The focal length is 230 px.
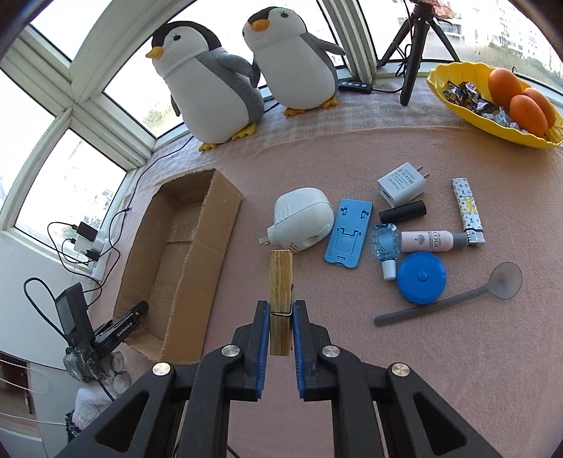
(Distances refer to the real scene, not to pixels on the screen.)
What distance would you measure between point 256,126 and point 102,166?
1.876 feet

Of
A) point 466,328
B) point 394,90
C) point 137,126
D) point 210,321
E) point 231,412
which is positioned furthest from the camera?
point 137,126

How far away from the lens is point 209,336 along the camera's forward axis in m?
0.251

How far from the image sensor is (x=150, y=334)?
0.963 feet

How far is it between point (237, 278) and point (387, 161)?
0.242 meters

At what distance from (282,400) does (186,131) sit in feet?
2.193

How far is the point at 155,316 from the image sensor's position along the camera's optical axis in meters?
0.305

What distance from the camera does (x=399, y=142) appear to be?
263 millimetres

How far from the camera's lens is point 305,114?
0.380 metres

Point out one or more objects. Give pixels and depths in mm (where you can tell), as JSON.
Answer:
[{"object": "yellow bowl", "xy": [438, 90], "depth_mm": 221}, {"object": "cardboard box", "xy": [206, 251], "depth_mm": 261}, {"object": "wooden clothespin", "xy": [280, 284], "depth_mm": 119}, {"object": "tripod", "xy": [413, 49]}]

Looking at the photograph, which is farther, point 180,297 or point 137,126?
point 137,126

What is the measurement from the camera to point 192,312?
23.4cm

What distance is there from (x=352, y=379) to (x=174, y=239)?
14.49 inches

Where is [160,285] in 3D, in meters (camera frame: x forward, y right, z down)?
(0.333, -0.205, 0.092)

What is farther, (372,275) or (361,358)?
(372,275)

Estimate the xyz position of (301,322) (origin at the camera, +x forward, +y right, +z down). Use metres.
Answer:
(0.093, 0.009, 0.041)

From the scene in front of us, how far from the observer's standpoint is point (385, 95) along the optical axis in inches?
12.59

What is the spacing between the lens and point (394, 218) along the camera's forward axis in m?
0.210
